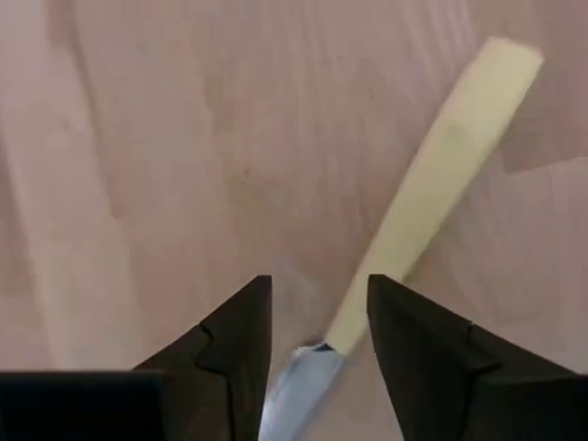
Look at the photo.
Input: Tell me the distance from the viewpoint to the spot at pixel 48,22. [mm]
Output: approximately 164 mm
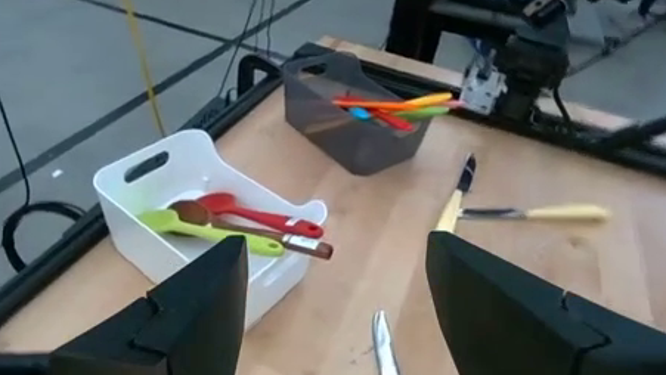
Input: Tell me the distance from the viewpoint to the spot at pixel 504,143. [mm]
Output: approximately 746 mm
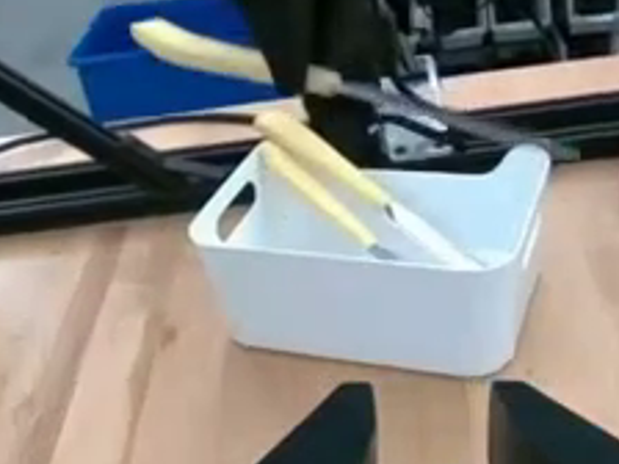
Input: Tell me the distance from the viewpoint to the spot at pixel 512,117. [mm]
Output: approximately 720 mm
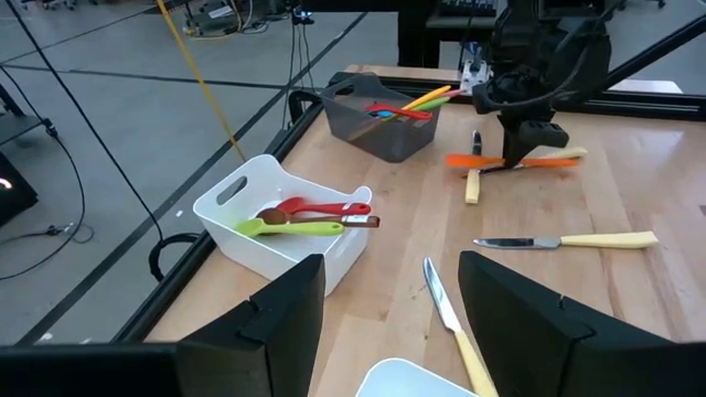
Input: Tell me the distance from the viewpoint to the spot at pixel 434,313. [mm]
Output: approximately 391 mm
